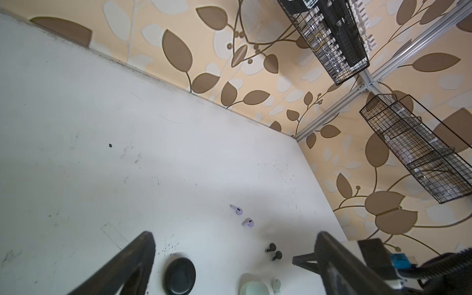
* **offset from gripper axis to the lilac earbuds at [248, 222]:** 3.4cm to the right, 23.9cm down
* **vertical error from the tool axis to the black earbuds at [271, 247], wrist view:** 29.7cm down
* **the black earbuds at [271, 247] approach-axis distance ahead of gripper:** 19.5cm
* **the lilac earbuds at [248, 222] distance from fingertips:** 32.2cm
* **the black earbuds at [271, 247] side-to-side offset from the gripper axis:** 9.0cm to the right
